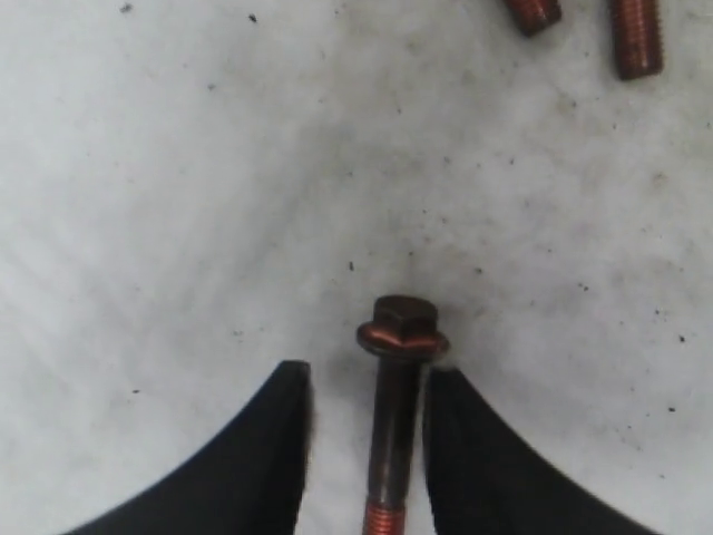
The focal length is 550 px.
How far away from the viewer does the bolt at column 400, row 336 sit?
1) 26 centimetres 2) 12 centimetres 3) 56 centimetres 4) 123 centimetres
2
Estimate the true distance between the bolt at column 400, row 336 and the surface at column 325, row 166.
1) 4 centimetres 2) 6 centimetres
1
At what distance from the camera does the surface at column 626, row 437 appear?
1) 7 centimetres 2) 13 centimetres
2
need distance the surface at column 172, row 26 to the surface at column 372, row 489
1) 46 centimetres 2) 11 centimetres 3) 93 centimetres 4) 23 centimetres
2
What's the distance between the surface at column 626, row 437 and the surface at column 85, row 69?
1) 8 centimetres 2) 4 centimetres 3) 15 centimetres
3
Depth of the surface at column 325, row 166 from the viewer?
1) 40 centimetres 2) 12 centimetres 3) 22 centimetres
2
I'd like the distance from the camera to the surface at column 372, row 489.
1) 6 centimetres 2) 13 centimetres 3) 3 centimetres
2
Estimate depth: the surface at column 172, row 26.
1) 6 centimetres 2) 12 centimetres
2
